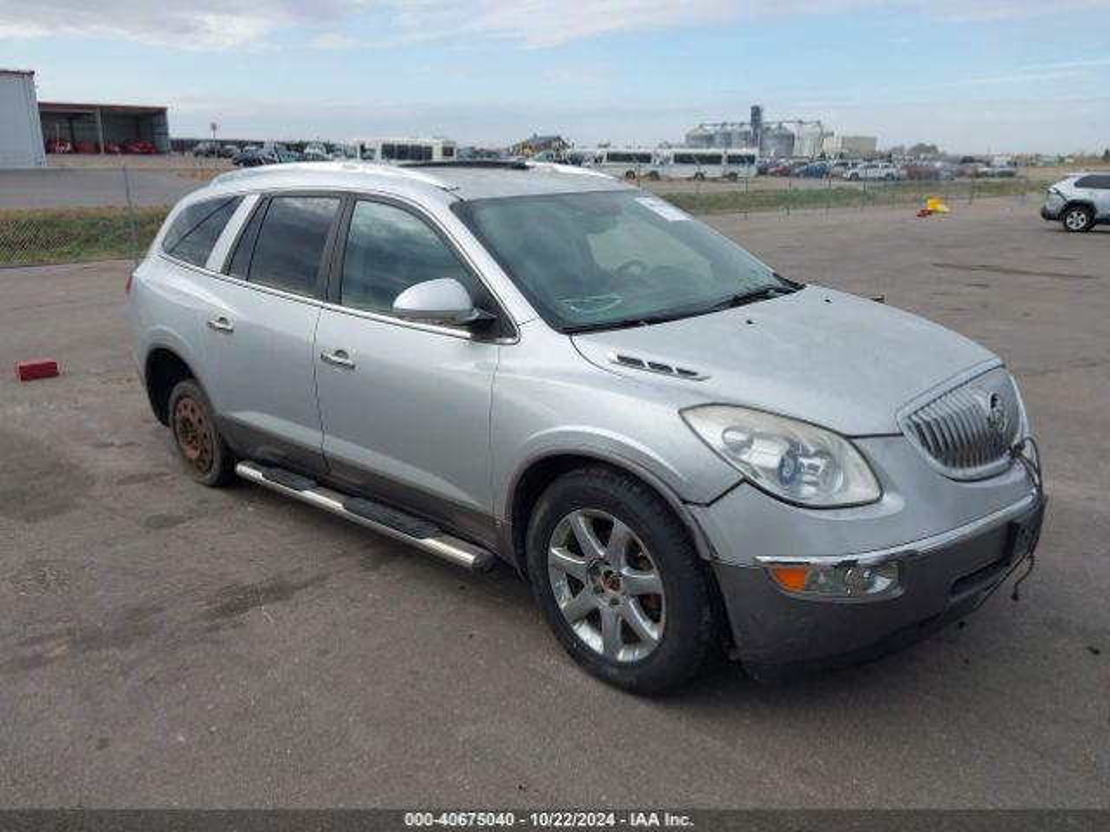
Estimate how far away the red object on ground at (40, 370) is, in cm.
817.2
